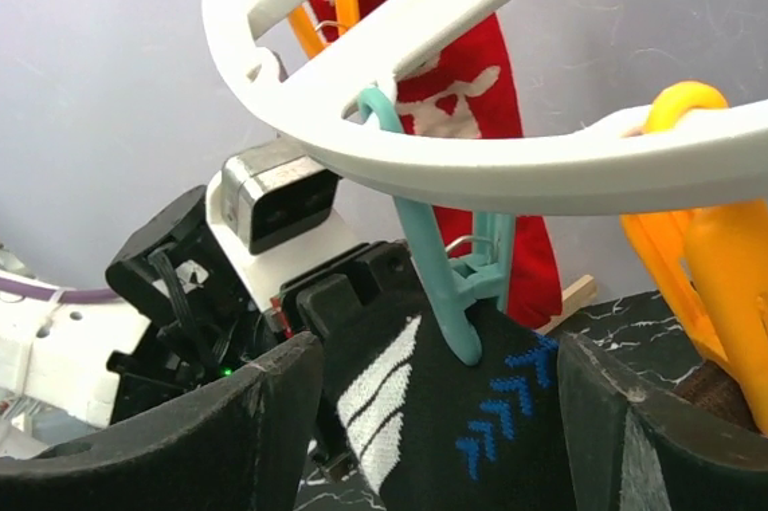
Assuming the orange clip located at (736, 311) stays put, should the red sock located at (455, 103) be carried down or up in the picture to reach it?
1: up
2: down
Answer: 2
Seen from the wrist camera, is moving the teal clip located at (467, 278) toward the orange clip located at (736, 311) a move to the right or to the left?
1: right
2: left
Answer: 1
The orange clip located at (736, 311) stays put; if you carried the red sock located at (455, 103) there, would you move it right or left across the image?
1: right
2: left
Answer: 1
Should the red sock located at (455, 103) go down or up in the frame in order to reach the teal clip located at (467, 278)?
1: down
2: up
Answer: 1
In camera depth, does carrying the orange clip located at (736, 311) to the red sock located at (455, 103) take it farther from the lens or closer to the lens?
1: farther
2: closer
Answer: 1
which direction in depth does the red sock located at (455, 103) travel to get to the teal clip located at (467, 278): farther from the camera or closer to it?
1: farther
2: closer
Answer: 2
